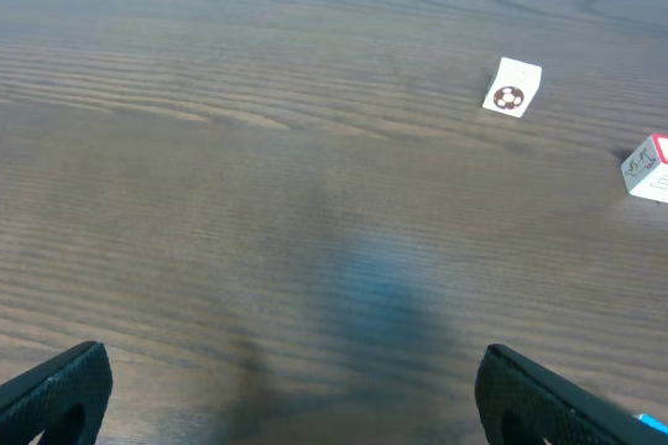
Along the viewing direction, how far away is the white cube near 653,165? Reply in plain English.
It's about 25.3 cm away.
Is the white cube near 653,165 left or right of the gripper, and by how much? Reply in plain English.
Something like 23.2 cm to the right.
